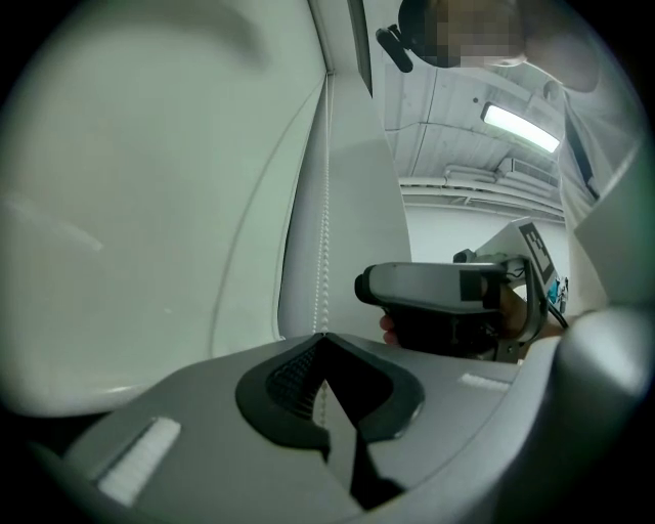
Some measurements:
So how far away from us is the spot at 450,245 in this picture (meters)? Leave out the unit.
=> 1.700
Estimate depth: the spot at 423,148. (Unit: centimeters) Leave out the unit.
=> 137.9
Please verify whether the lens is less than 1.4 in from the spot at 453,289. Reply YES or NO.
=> NO.
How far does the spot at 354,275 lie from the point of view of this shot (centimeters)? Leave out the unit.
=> 25.0
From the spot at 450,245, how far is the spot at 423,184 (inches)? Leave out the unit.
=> 34.2
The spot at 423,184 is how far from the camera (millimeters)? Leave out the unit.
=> 1523
